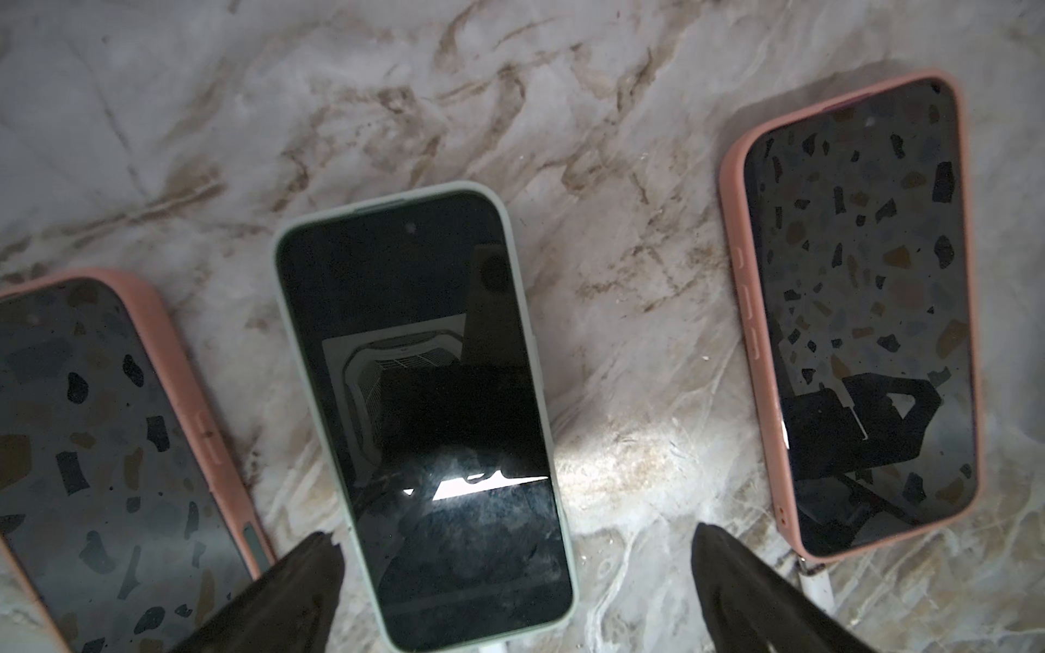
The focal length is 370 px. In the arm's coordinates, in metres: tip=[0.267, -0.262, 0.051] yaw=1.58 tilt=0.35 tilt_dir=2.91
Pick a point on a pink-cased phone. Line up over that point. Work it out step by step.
Pink-cased phone: at (731, 180)
Where the gripper would land: (509, 487)
Error right in the picture ≈ 0.071 m
Error up in the picture ≈ 0.093 m
Picture right, in the arm's axes = (cos(yaw), sin(yaw)) = (cos(1.58), sin(1.58)) = (-0.009, 1.000)
Picture up, in the arm's axes = (-sin(yaw), cos(yaw)) = (-1.000, -0.009)
Move = error right × picture right + error up × picture up = 0.071 × (-0.009, 1.000) + 0.093 × (-1.000, -0.009) = (-0.094, 0.070) m
New position = tip + move = (0.267, -0.262) + (-0.094, 0.070) = (0.173, -0.192) m
Length of the move = √((-0.094)² + 0.070²) = 0.117 m
Lined up already (within 0.02 m)? 0.117 ≥ 0.02, so no
